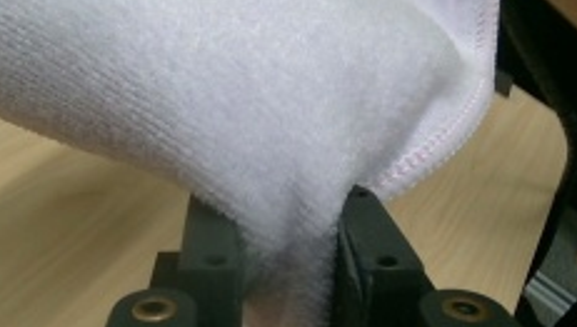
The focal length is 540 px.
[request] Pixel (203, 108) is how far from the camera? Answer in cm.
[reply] Estimated at 8.8 cm.
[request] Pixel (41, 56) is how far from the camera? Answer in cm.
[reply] Estimated at 8.1 cm.
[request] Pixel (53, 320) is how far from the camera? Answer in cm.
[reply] Estimated at 23.9 cm.
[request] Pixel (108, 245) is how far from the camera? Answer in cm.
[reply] Estimated at 27.8 cm.
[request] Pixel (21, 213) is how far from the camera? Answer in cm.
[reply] Estimated at 26.9 cm.
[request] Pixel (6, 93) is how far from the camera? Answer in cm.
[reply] Estimated at 8.4 cm.
